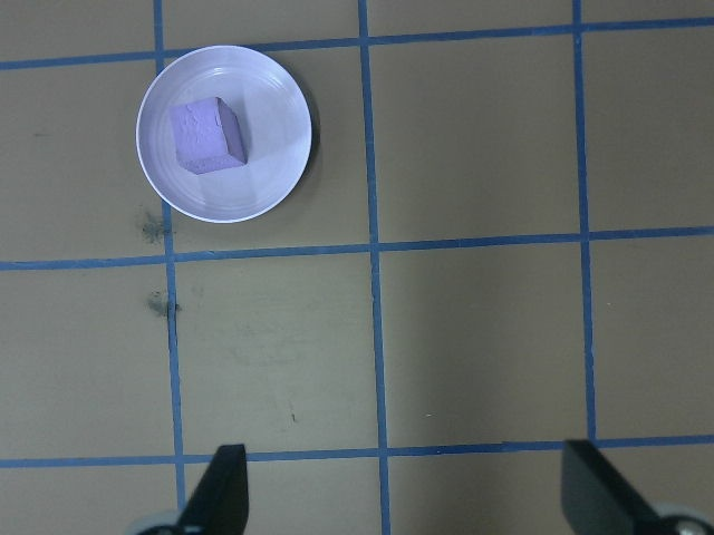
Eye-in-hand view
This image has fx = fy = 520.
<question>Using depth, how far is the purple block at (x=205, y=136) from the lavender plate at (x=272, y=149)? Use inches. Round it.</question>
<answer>3</answer>
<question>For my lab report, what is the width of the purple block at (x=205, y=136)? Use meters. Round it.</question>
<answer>0.07</answer>
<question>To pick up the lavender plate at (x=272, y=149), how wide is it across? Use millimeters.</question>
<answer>199</answer>
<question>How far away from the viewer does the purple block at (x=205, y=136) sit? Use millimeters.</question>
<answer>539</answer>
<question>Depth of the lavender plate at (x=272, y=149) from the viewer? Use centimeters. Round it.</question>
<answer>60</answer>
